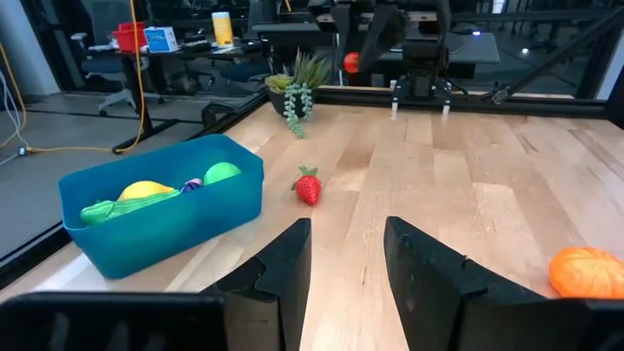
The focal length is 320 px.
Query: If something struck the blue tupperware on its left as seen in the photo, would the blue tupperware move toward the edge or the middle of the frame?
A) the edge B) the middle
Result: B
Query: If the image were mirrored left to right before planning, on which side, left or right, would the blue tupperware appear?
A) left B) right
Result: B
